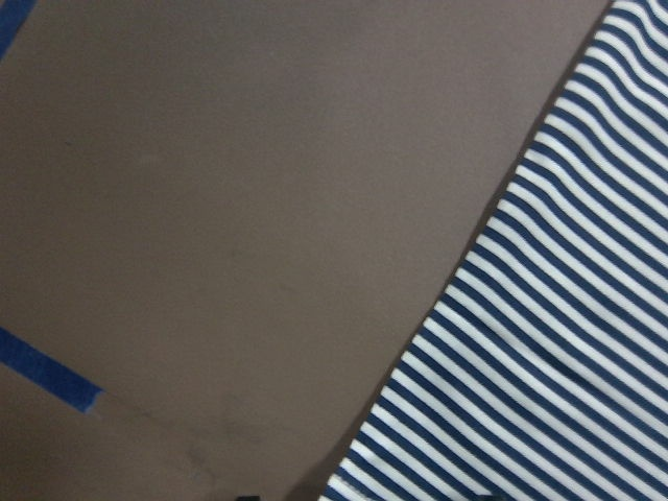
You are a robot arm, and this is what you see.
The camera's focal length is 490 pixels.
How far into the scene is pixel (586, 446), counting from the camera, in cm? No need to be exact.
15 cm
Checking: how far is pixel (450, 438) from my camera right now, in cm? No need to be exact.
15 cm
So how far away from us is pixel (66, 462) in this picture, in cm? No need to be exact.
16 cm
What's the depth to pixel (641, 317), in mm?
153 mm
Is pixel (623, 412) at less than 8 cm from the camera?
No
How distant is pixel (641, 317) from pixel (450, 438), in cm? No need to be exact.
7 cm
